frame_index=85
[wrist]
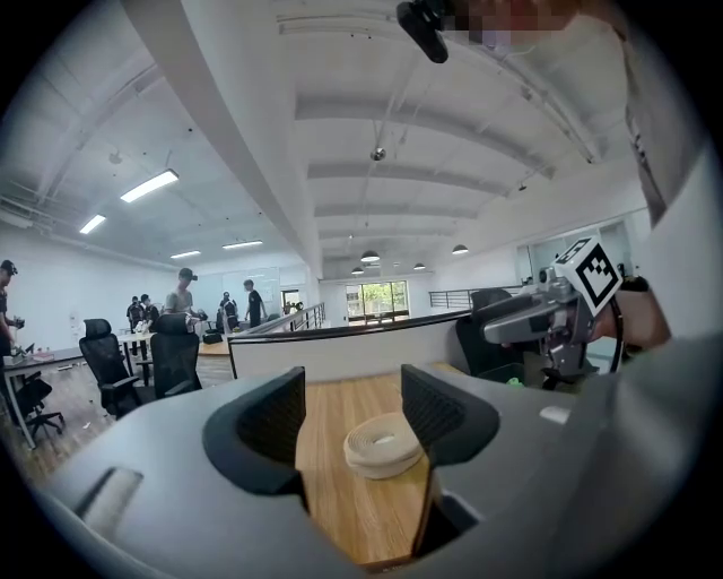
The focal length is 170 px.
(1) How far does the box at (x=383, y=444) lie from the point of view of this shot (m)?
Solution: about 0.35 meters
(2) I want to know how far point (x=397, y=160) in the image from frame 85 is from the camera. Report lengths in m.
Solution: about 3.03 meters
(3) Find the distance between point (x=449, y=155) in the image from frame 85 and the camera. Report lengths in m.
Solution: about 2.80 meters
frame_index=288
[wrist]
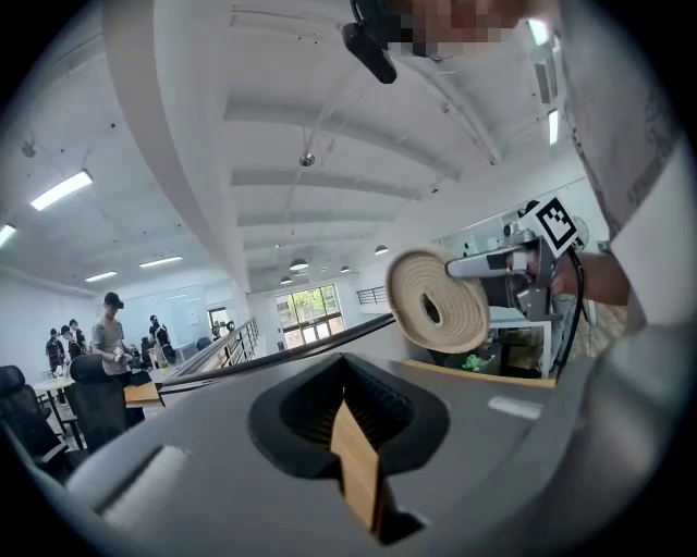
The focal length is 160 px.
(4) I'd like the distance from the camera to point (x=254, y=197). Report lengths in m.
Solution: about 3.30 meters
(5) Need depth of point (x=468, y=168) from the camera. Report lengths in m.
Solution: about 3.66 meters
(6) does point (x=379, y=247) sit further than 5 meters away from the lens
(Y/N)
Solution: Y
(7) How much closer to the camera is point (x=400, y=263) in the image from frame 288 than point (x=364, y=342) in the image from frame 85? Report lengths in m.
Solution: 0.65 meters
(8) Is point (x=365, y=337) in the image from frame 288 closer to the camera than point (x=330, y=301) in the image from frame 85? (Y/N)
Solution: Y
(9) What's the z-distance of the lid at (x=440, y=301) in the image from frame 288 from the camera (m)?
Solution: about 0.24 meters
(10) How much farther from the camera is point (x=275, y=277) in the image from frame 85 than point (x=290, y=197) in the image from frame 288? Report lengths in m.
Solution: 1.16 meters
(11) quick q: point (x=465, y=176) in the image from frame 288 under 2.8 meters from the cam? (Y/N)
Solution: N
